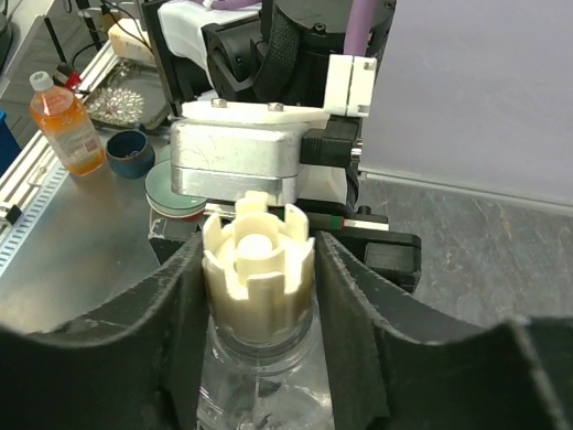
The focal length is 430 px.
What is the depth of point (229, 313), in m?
0.119
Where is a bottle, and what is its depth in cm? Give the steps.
Position in the image: (57, 110)
Edge pixels: (34, 74), (94, 169)
Size in the image = √((94 − 34)² + (169 − 74)²) = 112 px
Actual size ≈ 19.6 cm
Distance from the camera = focal length × actual size ÷ size in the image = 430 × 19.6 ÷ 112 = 75.2 cm
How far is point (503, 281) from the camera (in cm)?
67.2
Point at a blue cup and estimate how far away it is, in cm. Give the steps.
Position in the image: (129, 149)
Edge pixels: (122, 131), (138, 177)
Size in the image = √((138 − 122)² + (177 − 131)²) = 49 px
Actual size ≈ 9.3 cm
Distance from the camera = focal length × actual size ÷ size in the image = 430 × 9.3 ÷ 49 = 81.6 cm
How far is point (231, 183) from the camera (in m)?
0.132
